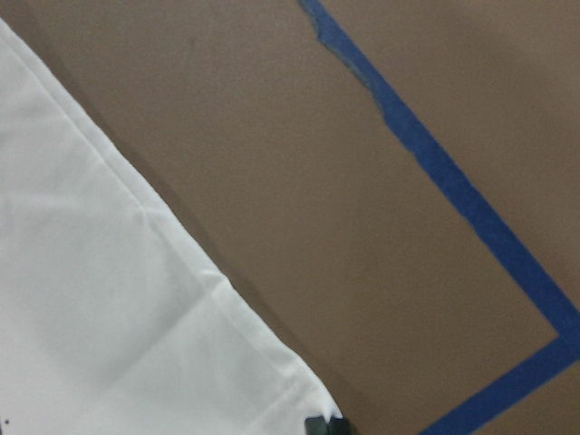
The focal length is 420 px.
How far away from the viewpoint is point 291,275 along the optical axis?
0.161 metres

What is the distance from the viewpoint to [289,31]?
0.164m

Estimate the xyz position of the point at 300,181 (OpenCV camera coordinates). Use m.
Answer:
(0.004, -0.013, 0.162)

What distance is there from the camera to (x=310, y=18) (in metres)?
0.163

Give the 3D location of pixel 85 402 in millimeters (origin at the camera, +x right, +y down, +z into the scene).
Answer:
(-84, 76, 170)

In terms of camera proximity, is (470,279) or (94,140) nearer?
(470,279)

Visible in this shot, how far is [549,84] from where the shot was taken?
0.148 m

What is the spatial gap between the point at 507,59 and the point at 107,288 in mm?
176

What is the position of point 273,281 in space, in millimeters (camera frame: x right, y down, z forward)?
(-7, 25, 162)

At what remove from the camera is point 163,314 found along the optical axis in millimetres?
165

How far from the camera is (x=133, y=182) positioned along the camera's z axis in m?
0.171

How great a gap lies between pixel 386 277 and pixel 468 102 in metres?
0.071

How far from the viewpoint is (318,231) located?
0.160 metres

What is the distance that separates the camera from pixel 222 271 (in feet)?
0.543

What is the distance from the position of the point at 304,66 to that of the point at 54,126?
0.353ft

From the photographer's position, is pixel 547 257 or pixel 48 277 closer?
pixel 547 257

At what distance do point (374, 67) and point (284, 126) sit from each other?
41 millimetres

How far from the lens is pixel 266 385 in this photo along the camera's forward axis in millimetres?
157

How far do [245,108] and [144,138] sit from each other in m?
0.044

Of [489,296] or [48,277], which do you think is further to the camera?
[48,277]

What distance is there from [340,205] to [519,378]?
88 mm
